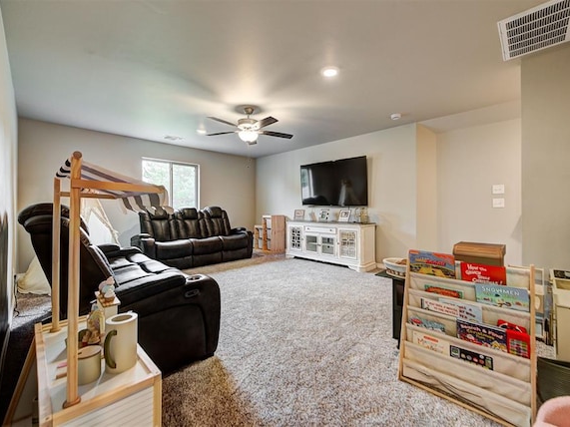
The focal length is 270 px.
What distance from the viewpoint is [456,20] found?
1.90m

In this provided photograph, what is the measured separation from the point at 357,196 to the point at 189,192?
12.4ft

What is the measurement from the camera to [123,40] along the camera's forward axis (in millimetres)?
2178

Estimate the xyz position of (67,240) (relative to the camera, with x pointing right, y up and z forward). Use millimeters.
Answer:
(-1282, -162, 1616)

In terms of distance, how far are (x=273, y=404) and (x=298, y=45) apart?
255 cm

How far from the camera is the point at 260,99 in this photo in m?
3.32

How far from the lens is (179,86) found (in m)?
2.99

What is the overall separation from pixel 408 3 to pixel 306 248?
4.22 meters

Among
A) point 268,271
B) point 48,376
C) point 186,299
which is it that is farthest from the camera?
point 268,271

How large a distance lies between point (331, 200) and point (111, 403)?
4862 mm

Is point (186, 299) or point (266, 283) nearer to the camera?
point (186, 299)

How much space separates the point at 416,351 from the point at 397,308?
0.42 metres

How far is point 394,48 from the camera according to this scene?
7.36 feet

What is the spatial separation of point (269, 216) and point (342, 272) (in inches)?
98.6

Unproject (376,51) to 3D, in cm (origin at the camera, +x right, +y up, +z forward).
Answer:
(79, 139, 229)

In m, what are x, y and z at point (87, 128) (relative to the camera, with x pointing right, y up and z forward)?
(-3.33, 1.44, 4.62)

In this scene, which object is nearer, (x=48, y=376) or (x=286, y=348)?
(x=48, y=376)

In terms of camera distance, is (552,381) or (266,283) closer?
(552,381)

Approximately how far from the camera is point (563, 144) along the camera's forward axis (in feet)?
7.27

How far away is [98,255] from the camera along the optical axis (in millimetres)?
1786

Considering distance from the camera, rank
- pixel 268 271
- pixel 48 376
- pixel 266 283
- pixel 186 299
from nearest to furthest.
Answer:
pixel 48 376 < pixel 186 299 < pixel 266 283 < pixel 268 271

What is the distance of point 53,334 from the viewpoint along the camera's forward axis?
4.15ft

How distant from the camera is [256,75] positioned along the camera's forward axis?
2.71 metres
